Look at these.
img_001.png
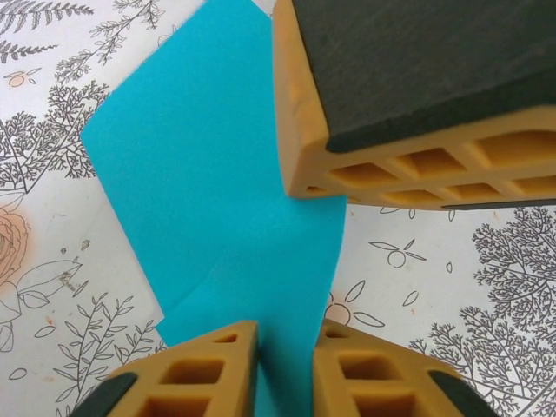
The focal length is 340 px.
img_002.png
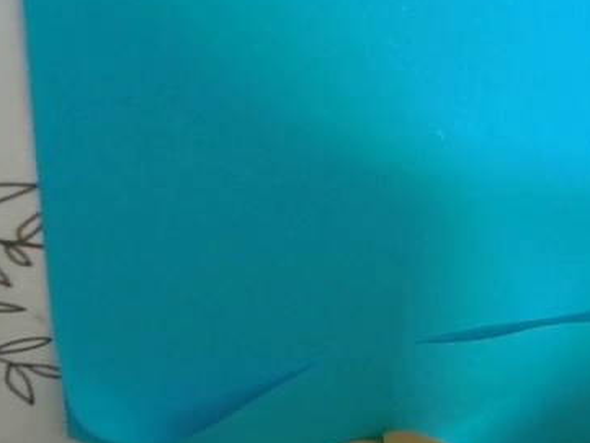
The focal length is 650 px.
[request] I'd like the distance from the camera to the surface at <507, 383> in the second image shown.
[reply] 9.9 centimeters
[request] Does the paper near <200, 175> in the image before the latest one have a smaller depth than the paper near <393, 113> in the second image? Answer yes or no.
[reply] no
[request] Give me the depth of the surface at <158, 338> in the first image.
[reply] 12.4 centimeters
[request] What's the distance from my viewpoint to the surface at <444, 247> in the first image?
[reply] 13.0 centimeters
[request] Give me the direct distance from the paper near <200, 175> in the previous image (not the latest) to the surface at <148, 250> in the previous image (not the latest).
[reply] 3.6 centimeters
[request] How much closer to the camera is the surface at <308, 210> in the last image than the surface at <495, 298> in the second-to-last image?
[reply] 5.4 centimeters
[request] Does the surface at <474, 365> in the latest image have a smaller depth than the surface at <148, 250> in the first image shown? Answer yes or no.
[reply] yes
